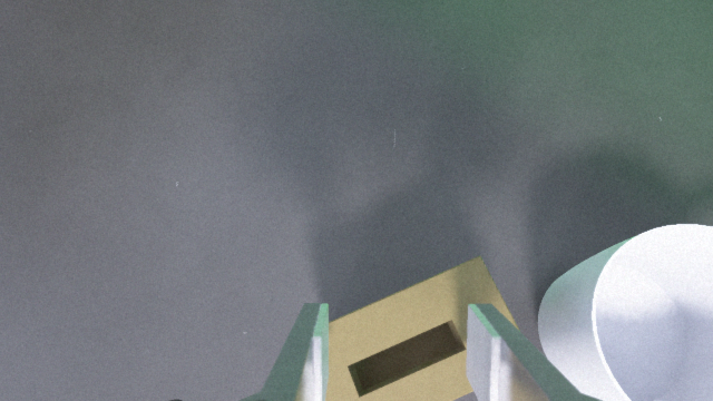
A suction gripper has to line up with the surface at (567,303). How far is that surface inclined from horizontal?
Approx. 88 deg.

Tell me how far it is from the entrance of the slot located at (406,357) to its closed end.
Approx. 2cm.

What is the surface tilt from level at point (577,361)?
Approx. 88 deg.

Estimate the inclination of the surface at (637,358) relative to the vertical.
Approx. 90 deg.

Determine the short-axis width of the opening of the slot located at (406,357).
Approx. 1cm.

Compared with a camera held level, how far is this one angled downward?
Approx. 72 deg.

